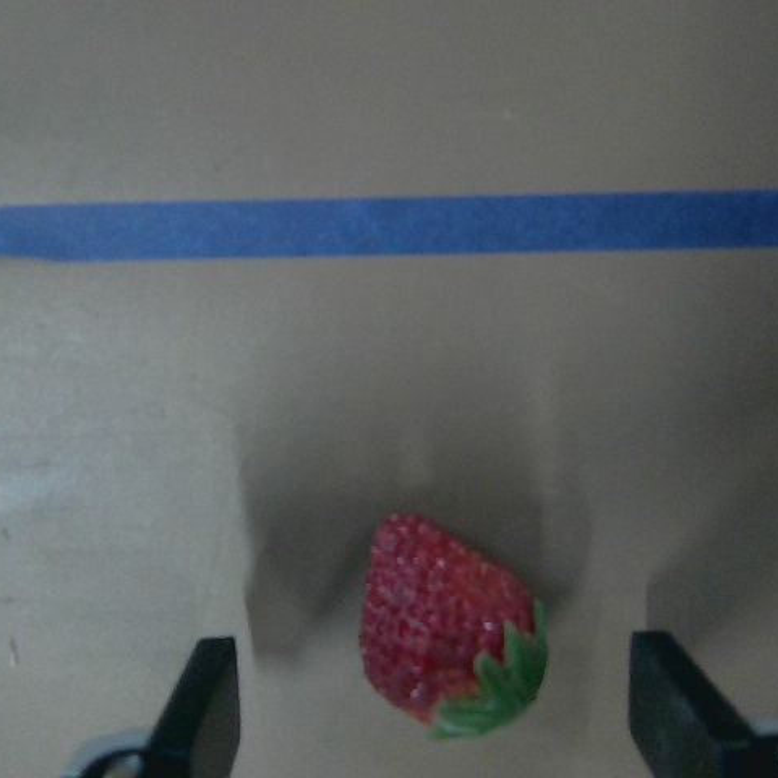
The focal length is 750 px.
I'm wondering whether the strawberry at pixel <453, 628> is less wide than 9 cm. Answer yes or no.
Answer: Yes.
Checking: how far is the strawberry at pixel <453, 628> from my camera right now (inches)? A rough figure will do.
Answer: 5
